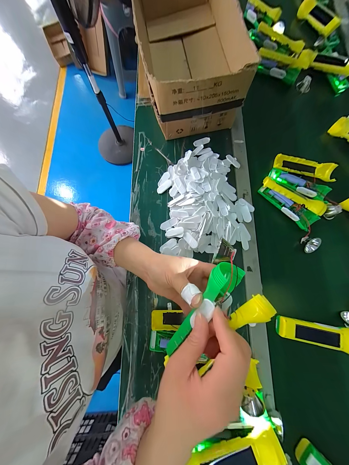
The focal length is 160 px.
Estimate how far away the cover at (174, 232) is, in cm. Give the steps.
Edge pixels: (165, 233), (183, 232)
True size ≈ 4.8 cm
Apparent size = √((183 − 165)² + (233 − 232)²) = 18 px
Depth = focal length × true size / apparent size = 160 × 4.8 / 18 = 42.7 cm
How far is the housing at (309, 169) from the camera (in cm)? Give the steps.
Edge pixels: (273, 162), (332, 172)
True size ≈ 17.8 cm
Apparent size = √((332 − 273)² + (172 − 162)²) = 60 px
Depth = focal length × true size / apparent size = 160 × 17.8 / 60 = 47.5 cm
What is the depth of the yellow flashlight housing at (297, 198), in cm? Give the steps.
Edge pixels: (264, 178), (325, 211)
True size ≈ 18.8 cm
Apparent size = √((325 − 264)² + (211 − 178)²) = 69 px
Depth = focal length × true size / apparent size = 160 × 18.8 / 69 = 43.6 cm
